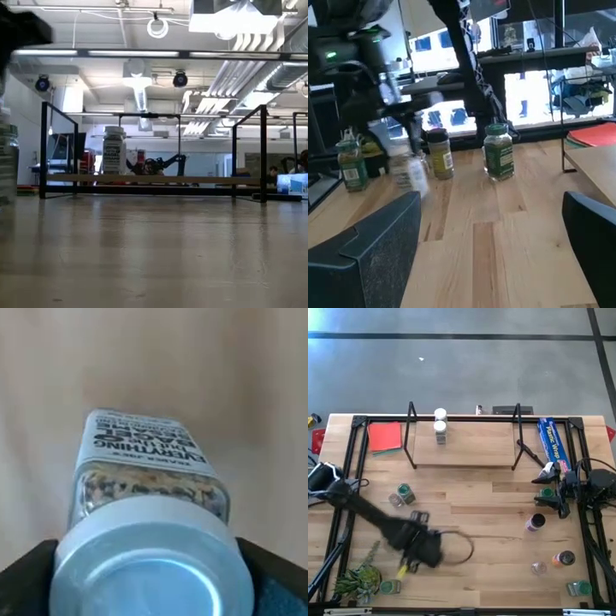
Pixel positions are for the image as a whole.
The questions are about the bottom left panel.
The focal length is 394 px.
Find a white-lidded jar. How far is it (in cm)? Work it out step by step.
Location: (149, 529)
Edge pixels: (63, 537), (247, 567)
Apparent size = √((247 − 63)² + (567 − 537)²) = 186 px
Real size ≈ 3.9 cm
Distance = focal length × real size ÷ apparent size = 394 × 3.9 ÷ 186 = 8.3 cm
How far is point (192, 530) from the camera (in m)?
0.079
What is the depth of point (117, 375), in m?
0.181
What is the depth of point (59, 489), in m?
0.202
